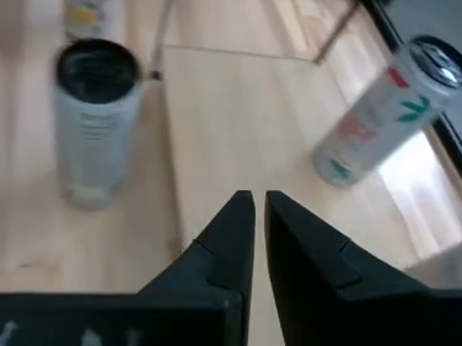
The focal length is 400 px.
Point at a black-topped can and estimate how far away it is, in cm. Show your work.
Pixel: (95, 117)
Edge pixels: (55, 123), (134, 123)
Size in the image = 134 - 55 = 79 px
Actual size ~ 5.0 cm
Distance = focal length * actual size / size in the image = 400 * 5.0 / 79 = 25.3 cm
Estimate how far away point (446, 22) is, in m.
2.495
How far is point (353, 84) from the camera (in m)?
0.571
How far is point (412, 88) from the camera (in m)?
0.291
